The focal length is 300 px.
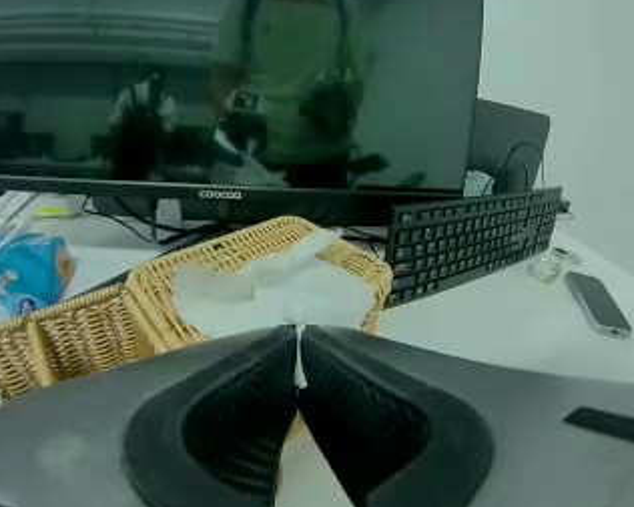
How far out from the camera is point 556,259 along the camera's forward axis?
525mm

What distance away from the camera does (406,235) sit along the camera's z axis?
1.055 ft

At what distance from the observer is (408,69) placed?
29.1 centimetres

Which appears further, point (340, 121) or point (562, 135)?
point (562, 135)

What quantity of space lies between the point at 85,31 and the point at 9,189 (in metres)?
0.194

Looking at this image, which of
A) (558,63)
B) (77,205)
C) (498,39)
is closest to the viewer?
(77,205)

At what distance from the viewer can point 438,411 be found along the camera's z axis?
2.58 inches

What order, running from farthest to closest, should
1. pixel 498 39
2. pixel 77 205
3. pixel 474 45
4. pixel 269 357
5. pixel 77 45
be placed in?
pixel 498 39
pixel 77 205
pixel 474 45
pixel 77 45
pixel 269 357

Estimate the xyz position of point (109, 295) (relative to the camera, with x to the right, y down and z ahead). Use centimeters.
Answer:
(-14.2, 3.6, 18.7)

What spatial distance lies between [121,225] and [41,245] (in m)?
0.146

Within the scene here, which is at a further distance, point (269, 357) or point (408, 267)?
point (408, 267)

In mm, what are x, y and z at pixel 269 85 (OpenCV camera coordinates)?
(-45, -164, 263)

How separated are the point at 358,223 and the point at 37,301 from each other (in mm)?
442

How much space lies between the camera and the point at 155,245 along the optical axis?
38.3 centimetres

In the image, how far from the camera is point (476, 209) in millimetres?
370

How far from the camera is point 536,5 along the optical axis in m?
1.032

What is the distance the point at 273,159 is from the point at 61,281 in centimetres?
27.6

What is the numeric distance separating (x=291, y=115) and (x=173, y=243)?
0.806 ft

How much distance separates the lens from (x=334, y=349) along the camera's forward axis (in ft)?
0.330

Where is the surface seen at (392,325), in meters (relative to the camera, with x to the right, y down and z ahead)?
(0.083, 0.082, 0.343)

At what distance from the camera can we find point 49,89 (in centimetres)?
20.2

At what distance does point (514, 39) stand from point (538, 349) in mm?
1715

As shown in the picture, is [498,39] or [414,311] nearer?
[414,311]
